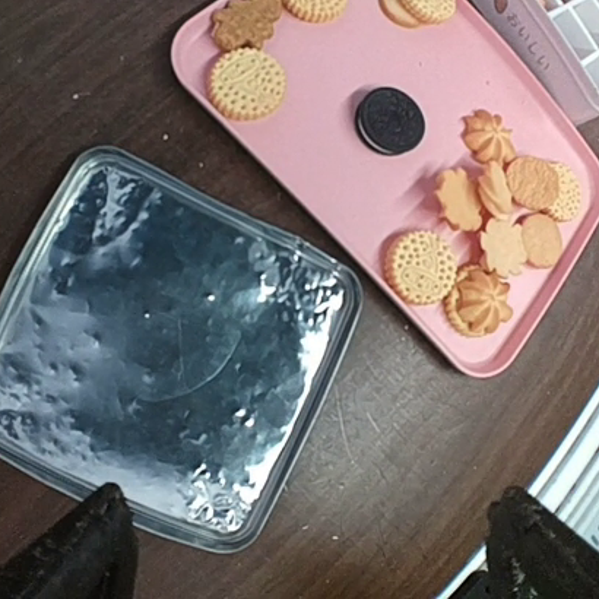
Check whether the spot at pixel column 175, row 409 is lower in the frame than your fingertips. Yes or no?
No.
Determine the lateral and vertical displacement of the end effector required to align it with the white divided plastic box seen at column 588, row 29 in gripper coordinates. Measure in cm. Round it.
Right: 24 centimeters, then up: 13 centimeters.
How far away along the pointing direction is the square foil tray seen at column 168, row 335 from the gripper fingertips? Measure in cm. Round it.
16 centimeters.
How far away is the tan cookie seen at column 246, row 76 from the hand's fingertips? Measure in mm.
253 millimeters.
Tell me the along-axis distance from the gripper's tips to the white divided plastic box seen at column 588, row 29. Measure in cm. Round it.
34 centimeters.
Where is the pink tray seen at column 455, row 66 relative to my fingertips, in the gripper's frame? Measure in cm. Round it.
Right: 11 centimeters, then up: 8 centimeters, then forward: 31 centimeters.
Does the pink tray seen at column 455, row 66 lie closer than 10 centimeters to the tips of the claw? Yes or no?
No.
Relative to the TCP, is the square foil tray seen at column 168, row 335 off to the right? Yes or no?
No.
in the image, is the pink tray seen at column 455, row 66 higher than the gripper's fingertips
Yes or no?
Yes.
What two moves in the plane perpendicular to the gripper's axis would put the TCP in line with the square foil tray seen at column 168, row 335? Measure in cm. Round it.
Left: 8 centimeters, then down: 6 centimeters.
